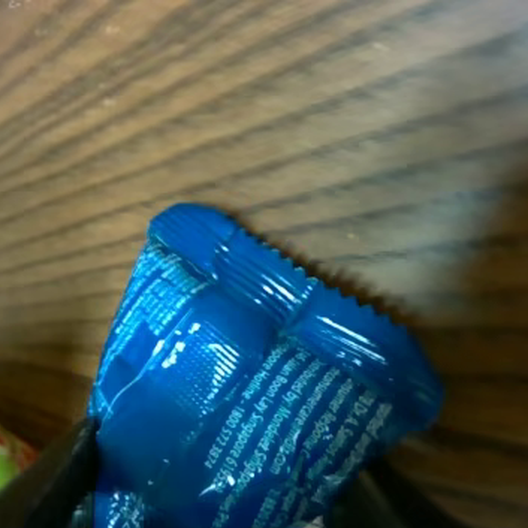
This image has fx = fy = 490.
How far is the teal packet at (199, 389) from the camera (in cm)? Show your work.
Real size ~ 4.9 cm
Edges: (103, 353), (374, 455)
Apparent size = sqrt((374 - 103)**2 + (455 - 353)**2) = 290 px
Depth = focal length * real size / apparent size = 490 * 4.9 / 290 = 8.3 cm
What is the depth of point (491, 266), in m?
0.08
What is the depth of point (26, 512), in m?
0.06
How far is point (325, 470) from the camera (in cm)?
7.3
